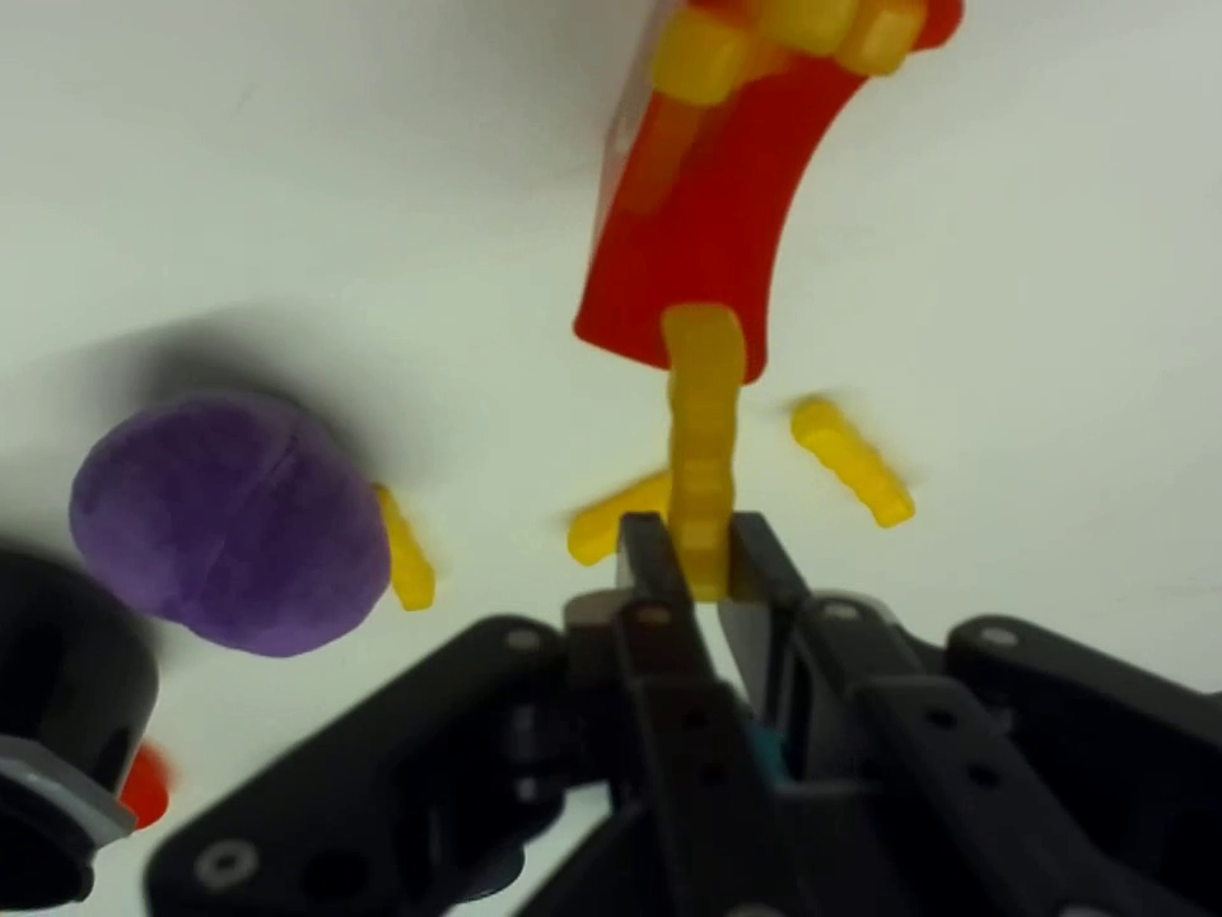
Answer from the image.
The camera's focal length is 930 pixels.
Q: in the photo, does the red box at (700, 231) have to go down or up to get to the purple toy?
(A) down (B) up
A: (A) down
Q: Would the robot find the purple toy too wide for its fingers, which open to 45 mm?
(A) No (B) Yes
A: (B) Yes
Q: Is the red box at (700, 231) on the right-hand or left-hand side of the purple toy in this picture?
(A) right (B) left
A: (A) right
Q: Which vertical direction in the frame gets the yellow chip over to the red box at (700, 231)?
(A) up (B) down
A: (A) up
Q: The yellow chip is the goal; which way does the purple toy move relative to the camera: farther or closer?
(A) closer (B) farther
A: (A) closer
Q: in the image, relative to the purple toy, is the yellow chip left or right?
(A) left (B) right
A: (B) right
